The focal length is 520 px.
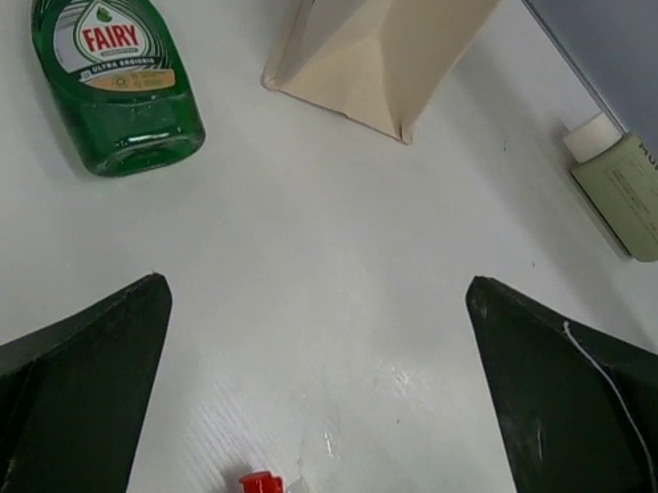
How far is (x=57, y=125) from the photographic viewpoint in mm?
357

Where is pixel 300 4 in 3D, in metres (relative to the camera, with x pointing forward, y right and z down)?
(0.473, -0.027, -0.226)

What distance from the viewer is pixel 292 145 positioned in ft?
1.405

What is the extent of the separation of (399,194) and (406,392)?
16.8cm

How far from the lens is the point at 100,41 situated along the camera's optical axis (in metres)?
0.337

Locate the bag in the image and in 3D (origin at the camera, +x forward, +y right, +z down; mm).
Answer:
(413, 8), at (362, 60, -171)

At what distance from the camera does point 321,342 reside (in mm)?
392

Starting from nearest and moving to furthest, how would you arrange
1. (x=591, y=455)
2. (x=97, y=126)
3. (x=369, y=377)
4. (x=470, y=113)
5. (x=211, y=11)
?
(x=591, y=455) → (x=97, y=126) → (x=369, y=377) → (x=211, y=11) → (x=470, y=113)

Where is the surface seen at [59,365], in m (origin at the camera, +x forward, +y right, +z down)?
(0.088, -0.046, 0.020)

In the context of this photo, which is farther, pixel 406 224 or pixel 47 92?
pixel 406 224

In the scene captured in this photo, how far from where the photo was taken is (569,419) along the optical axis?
0.093m

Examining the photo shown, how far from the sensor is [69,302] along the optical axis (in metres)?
0.331

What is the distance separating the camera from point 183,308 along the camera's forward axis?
358 millimetres

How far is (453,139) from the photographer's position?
0.502 m

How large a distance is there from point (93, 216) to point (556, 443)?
329 millimetres

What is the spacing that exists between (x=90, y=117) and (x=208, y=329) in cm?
16.0

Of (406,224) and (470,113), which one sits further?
(470,113)

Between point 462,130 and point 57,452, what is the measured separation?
0.483 m
